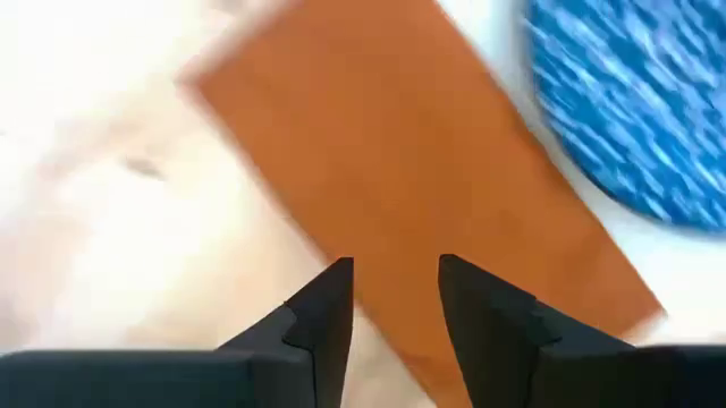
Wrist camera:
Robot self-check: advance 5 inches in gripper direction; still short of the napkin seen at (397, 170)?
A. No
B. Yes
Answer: A
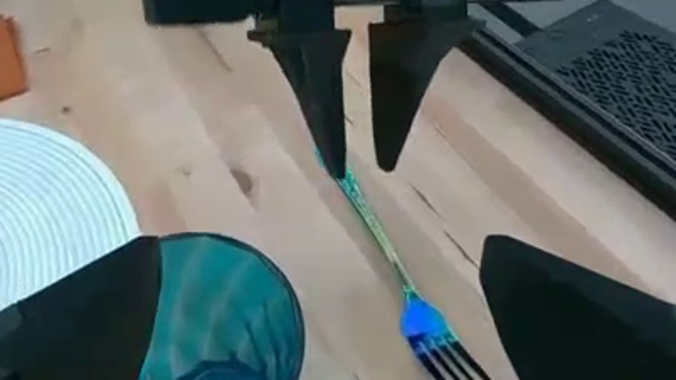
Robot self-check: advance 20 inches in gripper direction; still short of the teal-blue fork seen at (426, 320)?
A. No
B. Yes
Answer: A
